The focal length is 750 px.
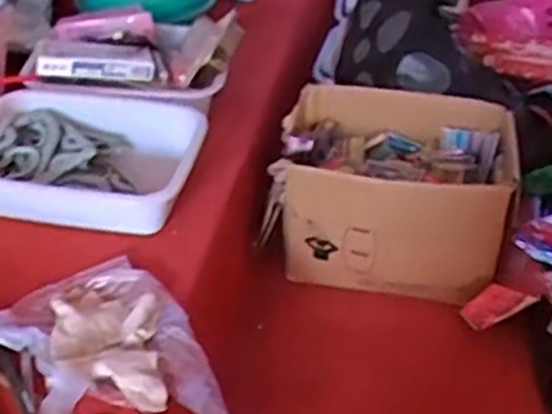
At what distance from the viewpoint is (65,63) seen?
101.2 centimetres

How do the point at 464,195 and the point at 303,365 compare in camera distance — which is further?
the point at 303,365

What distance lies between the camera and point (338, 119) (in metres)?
1.140

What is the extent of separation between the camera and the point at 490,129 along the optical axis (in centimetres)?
107.1

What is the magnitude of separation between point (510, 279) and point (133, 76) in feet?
1.924

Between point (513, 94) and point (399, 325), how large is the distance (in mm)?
475

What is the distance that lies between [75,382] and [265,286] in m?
0.393

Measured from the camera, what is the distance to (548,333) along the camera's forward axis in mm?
968

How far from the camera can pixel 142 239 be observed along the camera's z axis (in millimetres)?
882

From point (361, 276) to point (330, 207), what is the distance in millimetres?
130

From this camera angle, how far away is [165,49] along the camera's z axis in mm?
1223

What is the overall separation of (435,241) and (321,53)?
628 mm

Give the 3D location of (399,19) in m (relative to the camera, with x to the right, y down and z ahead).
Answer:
(0.179, -0.271, 1.090)

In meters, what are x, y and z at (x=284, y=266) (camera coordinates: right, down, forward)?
(0.012, 0.087, 1.100)

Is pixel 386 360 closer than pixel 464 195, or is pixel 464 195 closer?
pixel 464 195

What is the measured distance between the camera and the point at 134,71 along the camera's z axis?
1037 mm

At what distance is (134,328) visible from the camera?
78.2 cm

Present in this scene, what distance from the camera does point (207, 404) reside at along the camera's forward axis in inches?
30.23

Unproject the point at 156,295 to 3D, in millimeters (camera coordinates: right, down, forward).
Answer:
(-130, 97, 819)

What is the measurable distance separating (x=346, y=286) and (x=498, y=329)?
21.9 centimetres
